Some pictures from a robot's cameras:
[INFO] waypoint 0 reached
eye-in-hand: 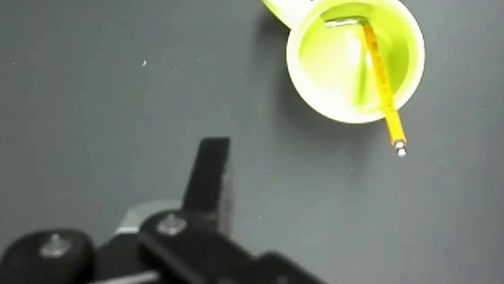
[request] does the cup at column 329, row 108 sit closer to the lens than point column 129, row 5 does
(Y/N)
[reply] Y
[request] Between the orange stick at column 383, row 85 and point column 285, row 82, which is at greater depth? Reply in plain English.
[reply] The more distant is point column 285, row 82.
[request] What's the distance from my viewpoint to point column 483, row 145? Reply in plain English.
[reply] 49.1 cm or so.
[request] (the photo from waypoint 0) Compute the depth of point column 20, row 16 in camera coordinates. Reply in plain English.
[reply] 52.5 cm from the camera.
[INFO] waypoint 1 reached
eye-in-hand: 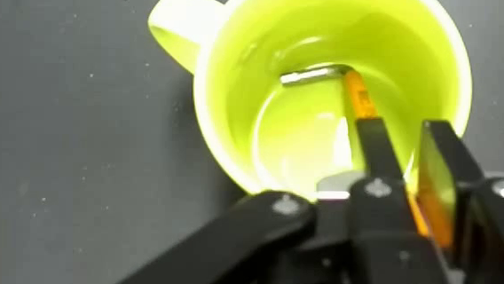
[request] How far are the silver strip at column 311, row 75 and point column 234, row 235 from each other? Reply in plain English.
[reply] I'd say 18.6 cm.
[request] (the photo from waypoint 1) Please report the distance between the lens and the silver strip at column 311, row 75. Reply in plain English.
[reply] 29.1 cm from the camera.
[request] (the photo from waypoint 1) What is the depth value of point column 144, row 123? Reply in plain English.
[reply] 30.9 cm.
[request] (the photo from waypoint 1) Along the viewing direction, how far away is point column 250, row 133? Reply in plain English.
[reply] It's 28.6 cm away.
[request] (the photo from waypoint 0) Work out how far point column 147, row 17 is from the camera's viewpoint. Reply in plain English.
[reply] I'd estimate 51.4 cm.
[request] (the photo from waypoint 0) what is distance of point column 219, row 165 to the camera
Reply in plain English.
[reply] Estimated at 14.2 cm.
